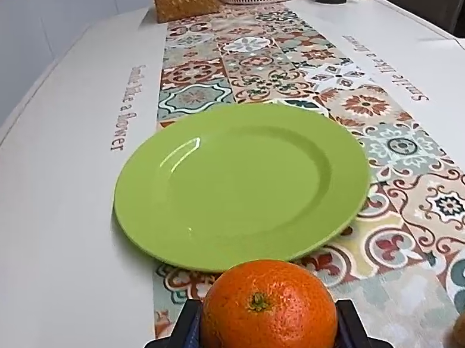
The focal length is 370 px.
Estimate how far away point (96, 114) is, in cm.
46.0
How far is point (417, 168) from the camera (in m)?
0.326
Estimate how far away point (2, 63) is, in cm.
111.3
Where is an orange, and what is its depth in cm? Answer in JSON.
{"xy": [270, 320], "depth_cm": 9.3}
